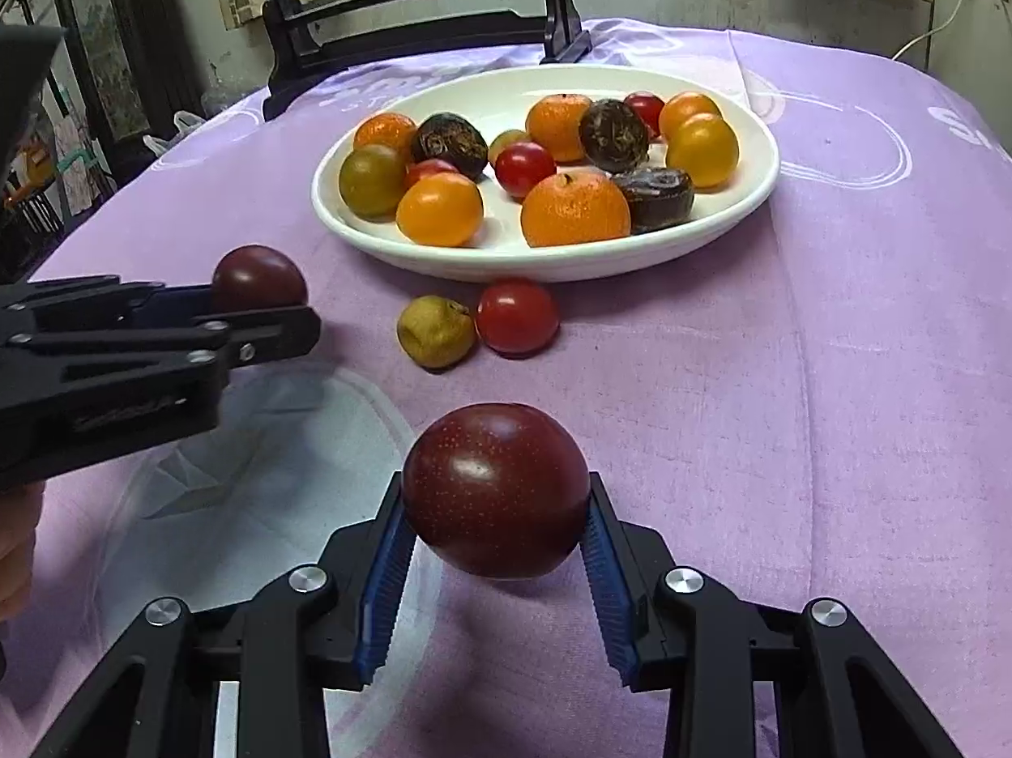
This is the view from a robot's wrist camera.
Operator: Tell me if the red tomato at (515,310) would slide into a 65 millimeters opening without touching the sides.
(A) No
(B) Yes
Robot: B
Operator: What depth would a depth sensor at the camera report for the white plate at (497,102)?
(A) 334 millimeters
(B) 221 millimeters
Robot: A
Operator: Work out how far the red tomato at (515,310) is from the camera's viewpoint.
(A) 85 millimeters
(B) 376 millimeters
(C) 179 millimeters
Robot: C
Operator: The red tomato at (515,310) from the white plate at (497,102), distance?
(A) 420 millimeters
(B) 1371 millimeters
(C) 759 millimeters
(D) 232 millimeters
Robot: D
